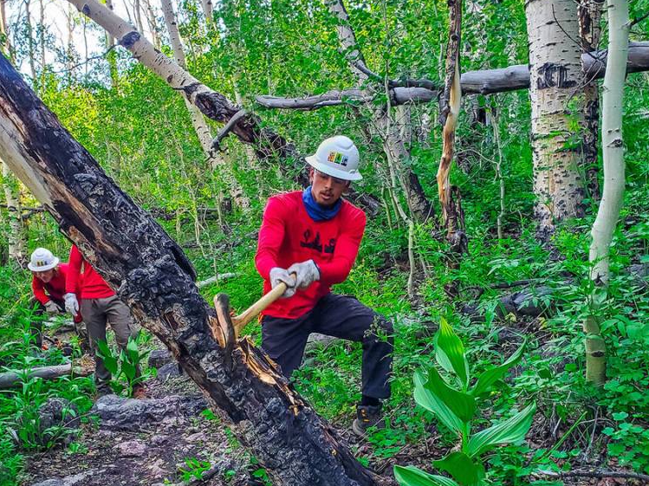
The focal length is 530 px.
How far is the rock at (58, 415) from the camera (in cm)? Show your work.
Opposite edges: (38, 413), (77, 413)
Physical span ≈ 35.4 cm
Span in the image = 77 - 38 = 39 px
Distance from the camera = focal length * physical span / span in the image = 530 * 35.4 / 39 = 481.1 cm
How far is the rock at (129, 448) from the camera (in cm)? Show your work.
Opposite edges: (115, 449), (147, 447)
Physical span ≈ 27.0 cm
Span in the image = sqrt((147 - 115)^2 + (449 - 447)^2) = 32 px
Distance from the camera = focal length * physical span / span in the image = 530 * 27.0 / 32 = 447.2 cm
